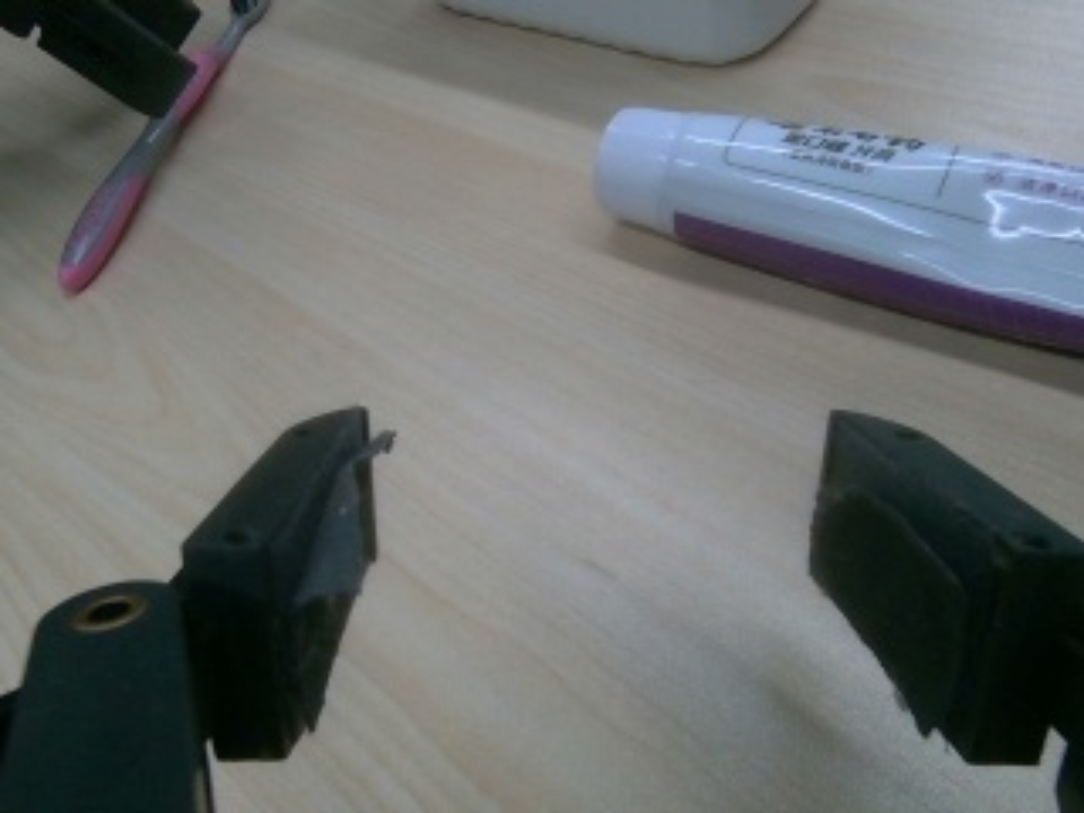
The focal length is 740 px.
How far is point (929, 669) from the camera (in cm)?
7.6
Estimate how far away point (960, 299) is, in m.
0.149
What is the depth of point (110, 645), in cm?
6.0
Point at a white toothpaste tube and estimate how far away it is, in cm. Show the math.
Position in the image: (1045, 252)
Opposite edges: (913, 312), (946, 146)
Size in pixels = sqrt((946 - 913)^2 + (312 - 146)^2) = 169 px
True size: about 3.4 cm
Depth = focal length * true size / size in pixels = 740 * 3.4 / 169 = 14.9 cm
